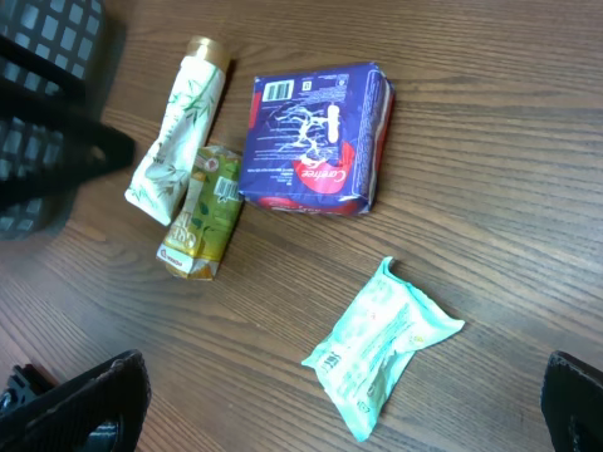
Which side of the packet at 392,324 are the gripper jaws on in the image, right or left?
left
in this photo, which way does the packet have to slide to end up at the gold cap at 205,49: right or left?
left
If the robot picked up the packet and carried it over to the gold cap at 205,49, would it move up or down in the image?
up
In the direction the gripper is pointing, would moving 33 cm take the fingertips beyond the packet?
yep
